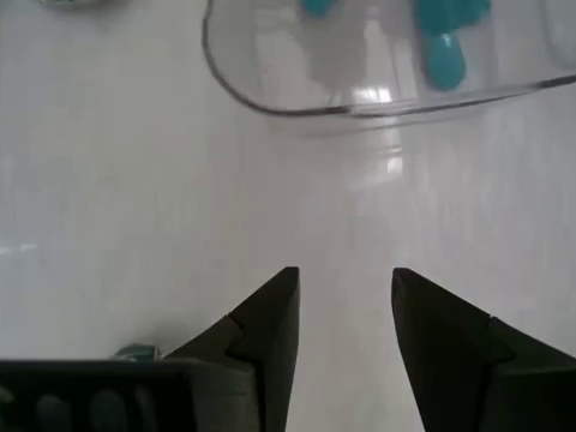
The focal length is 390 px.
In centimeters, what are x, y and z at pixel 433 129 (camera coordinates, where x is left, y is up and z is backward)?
(-9.4, 5.6, -24.5)

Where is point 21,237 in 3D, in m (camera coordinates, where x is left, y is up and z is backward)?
(0.172, -0.014, -0.260)

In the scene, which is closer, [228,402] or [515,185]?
[228,402]

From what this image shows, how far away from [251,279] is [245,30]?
158 millimetres

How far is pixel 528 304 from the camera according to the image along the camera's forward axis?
243mm

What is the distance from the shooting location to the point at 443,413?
0.238 feet

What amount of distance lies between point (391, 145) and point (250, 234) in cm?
10.7

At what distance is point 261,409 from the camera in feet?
0.204

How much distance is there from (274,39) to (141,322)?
0.659ft

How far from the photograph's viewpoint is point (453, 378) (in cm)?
6.8

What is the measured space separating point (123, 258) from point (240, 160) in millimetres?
99

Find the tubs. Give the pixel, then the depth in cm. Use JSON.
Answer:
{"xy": [336, 63], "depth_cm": 24.7}

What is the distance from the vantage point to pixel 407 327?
9.0 cm

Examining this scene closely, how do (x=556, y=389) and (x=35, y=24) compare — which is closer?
(x=556, y=389)

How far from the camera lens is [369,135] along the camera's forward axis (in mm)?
247

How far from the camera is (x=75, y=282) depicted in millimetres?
258

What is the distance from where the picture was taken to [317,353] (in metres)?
0.250
